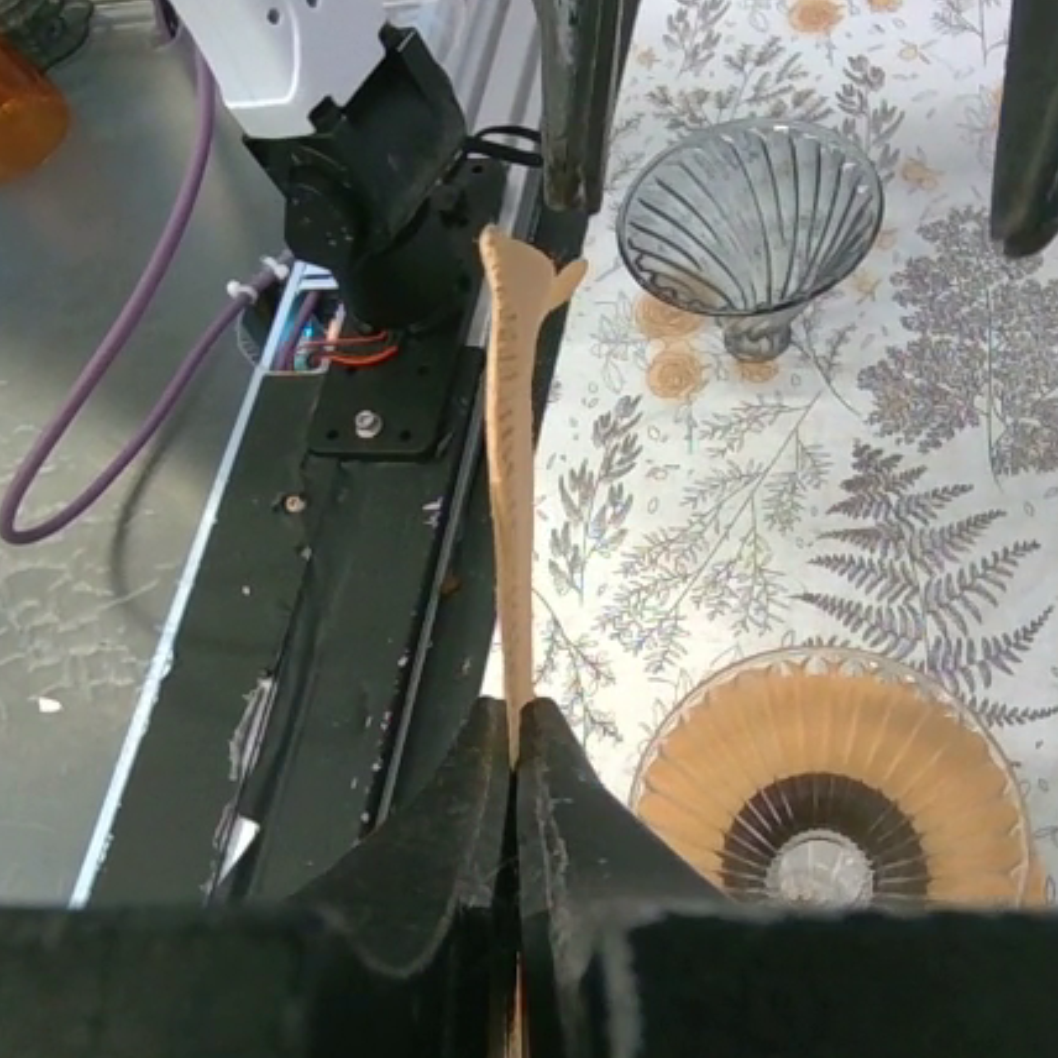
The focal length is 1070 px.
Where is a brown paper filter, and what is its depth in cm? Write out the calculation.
Position in the image: (829, 789)
Opposite edges: (639, 778), (1012, 778)
Apparent size = 1012 − 639 = 373 px
Actual size ≈ 10.9 cm
Distance = focal length × actual size ÷ apparent size = 1070 × 10.9 ÷ 373 = 31.3 cm
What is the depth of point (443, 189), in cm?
58.5
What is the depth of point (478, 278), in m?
0.564
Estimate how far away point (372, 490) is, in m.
0.531
